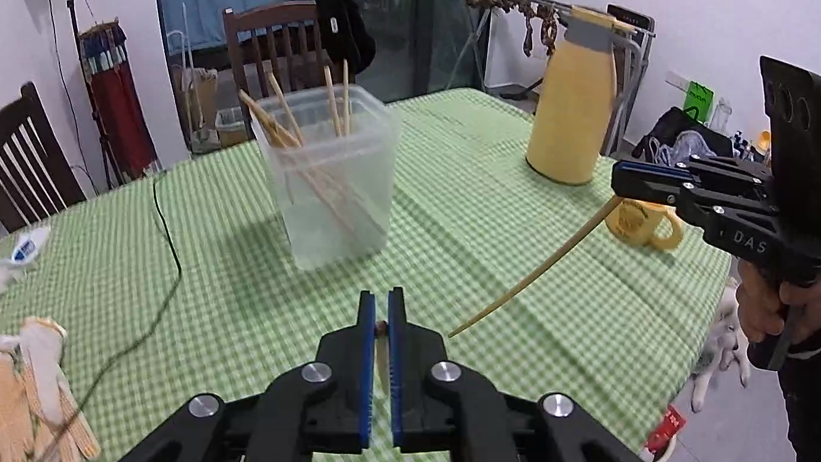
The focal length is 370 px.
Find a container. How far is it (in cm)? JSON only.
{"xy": [331, 186], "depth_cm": 38.5}
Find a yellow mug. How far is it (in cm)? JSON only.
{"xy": [635, 221], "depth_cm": 46.4}
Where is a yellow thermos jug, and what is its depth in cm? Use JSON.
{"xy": [578, 89], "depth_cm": 51.3}
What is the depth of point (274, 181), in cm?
36.6
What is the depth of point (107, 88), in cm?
120.4
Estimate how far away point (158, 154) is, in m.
1.718
